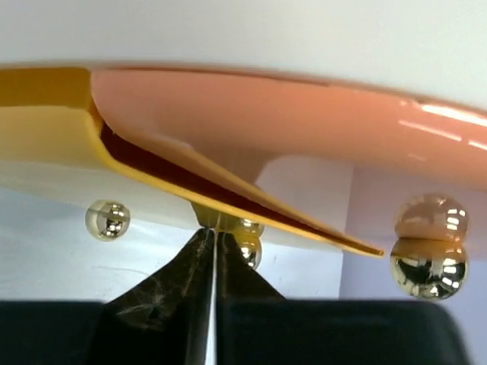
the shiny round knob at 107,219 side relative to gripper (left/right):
Left.
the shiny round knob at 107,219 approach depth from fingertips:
35 mm.
